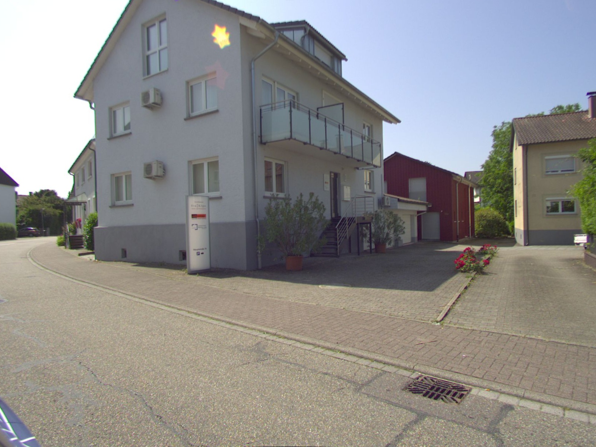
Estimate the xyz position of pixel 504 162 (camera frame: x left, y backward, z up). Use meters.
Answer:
(-21.29, -38.58, 6.14)

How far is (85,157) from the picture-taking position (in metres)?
23.2

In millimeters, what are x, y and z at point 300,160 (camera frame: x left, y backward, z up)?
(-102, -14416, 2373)

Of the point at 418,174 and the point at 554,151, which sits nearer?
the point at 554,151

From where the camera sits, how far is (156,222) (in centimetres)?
1372

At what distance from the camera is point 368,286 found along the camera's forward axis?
9057mm

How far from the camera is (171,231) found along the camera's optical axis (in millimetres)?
13140

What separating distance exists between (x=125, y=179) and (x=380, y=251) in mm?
11971

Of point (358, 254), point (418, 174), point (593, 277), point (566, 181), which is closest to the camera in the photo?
point (593, 277)

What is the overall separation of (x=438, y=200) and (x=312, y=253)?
865 inches

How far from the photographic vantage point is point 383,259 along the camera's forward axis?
50.0 ft

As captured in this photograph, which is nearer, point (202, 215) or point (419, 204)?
point (202, 215)

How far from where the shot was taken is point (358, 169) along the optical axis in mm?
18674

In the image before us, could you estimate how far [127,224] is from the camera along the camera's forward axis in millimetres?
14687

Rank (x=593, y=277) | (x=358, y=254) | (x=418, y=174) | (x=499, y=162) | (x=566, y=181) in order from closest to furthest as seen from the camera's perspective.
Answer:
(x=593, y=277), (x=358, y=254), (x=566, y=181), (x=418, y=174), (x=499, y=162)

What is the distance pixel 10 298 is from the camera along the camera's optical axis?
8583 millimetres

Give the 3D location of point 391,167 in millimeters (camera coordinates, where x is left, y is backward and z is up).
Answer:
(-7983, -31746, 4644)

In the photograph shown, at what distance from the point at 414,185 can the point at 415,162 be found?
187 centimetres

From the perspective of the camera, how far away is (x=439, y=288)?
8.18 m

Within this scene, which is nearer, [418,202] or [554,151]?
[554,151]

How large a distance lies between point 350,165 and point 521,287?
33.5 feet

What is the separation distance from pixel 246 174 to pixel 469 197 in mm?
29523

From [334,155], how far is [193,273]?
22.9 feet
